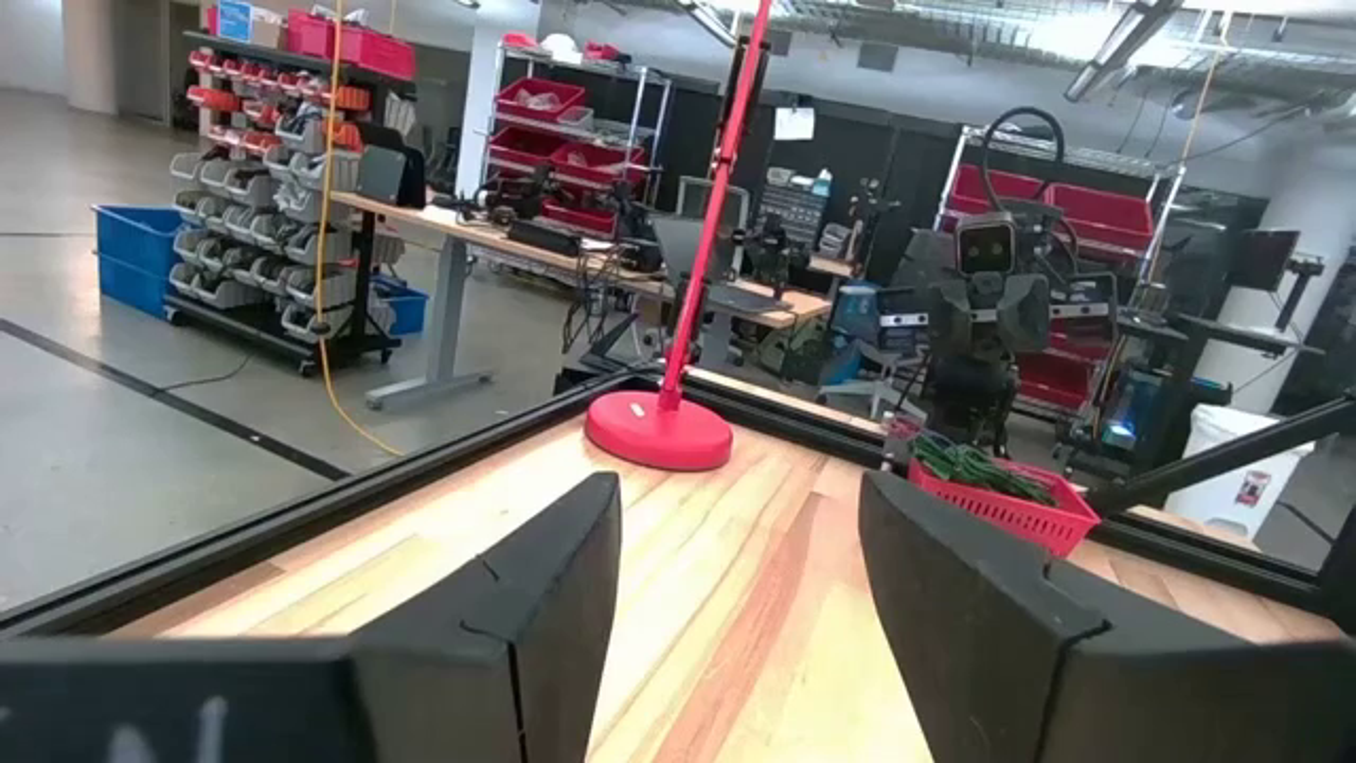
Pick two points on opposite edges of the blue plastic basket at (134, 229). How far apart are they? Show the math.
True size ≈ 27.3 cm
Opposite edges: (134, 266), (138, 209)
Apparent size = √((138 - 134)² + (266 - 209)²) = 57 px
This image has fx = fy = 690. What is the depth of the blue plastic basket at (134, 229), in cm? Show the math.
Depth = focal length · true size / apparent size = 690 · 27.3 / 57 = 330.5 cm
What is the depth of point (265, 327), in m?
2.929
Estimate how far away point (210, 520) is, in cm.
180.8
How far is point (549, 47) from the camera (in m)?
5.263
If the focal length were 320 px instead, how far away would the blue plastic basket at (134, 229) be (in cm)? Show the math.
Depth = focal length · true size / apparent size = 320 · 27.3 / 57 = 153.3 cm
